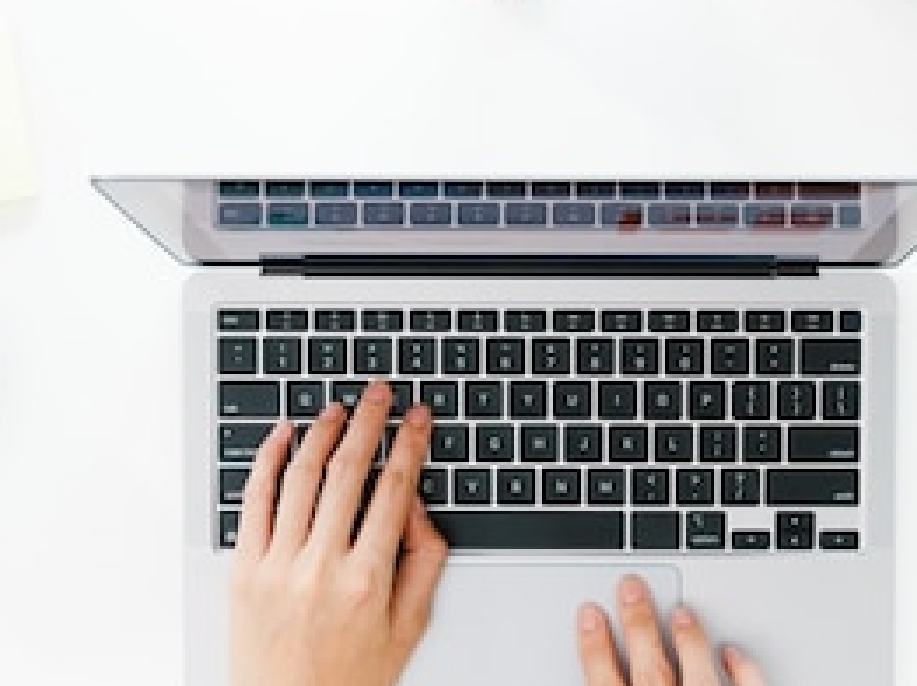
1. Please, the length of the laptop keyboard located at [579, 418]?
268 mm.
